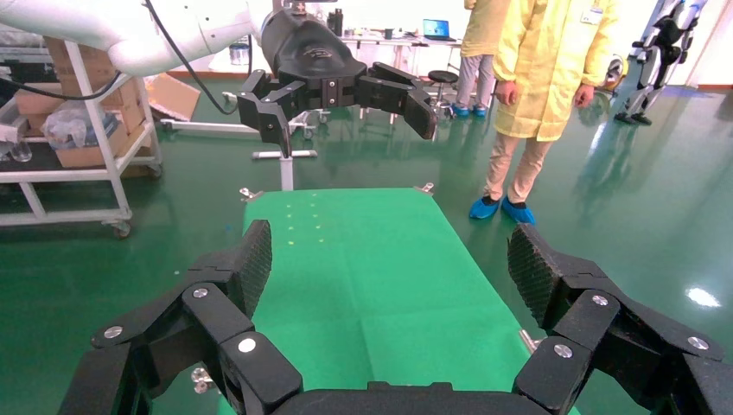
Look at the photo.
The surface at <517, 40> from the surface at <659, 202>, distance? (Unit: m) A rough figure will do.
about 2.0 m
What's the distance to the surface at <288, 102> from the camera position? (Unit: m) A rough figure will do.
about 0.3 m
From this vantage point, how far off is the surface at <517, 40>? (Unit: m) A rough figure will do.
about 1.7 m
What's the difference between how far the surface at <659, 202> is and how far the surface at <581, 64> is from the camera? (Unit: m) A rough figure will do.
about 1.0 m
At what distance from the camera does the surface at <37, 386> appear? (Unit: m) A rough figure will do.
about 1.3 m
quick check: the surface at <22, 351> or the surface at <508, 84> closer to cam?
the surface at <22, 351>
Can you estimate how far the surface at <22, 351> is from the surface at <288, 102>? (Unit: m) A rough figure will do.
about 1.7 m
